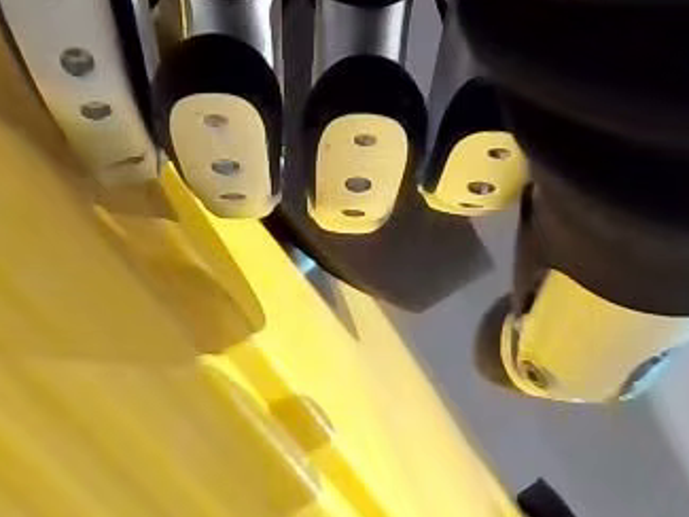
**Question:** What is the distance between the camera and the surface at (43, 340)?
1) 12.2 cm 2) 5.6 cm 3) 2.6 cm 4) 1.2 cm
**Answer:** 1)

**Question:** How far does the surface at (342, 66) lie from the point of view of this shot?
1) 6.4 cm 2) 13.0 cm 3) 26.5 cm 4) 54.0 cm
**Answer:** 2)

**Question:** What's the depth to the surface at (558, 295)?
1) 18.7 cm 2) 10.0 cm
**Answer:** 2)

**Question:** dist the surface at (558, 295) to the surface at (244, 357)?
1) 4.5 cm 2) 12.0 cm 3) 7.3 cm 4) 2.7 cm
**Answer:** 3)

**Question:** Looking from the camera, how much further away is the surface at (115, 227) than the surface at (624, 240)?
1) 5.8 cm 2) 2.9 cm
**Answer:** 1)

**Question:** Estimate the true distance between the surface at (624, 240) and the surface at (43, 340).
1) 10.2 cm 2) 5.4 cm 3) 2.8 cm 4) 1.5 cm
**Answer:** 1)

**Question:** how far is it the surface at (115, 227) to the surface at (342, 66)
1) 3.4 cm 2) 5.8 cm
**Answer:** 2)

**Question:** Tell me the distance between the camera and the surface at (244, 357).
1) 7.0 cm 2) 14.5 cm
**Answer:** 2)

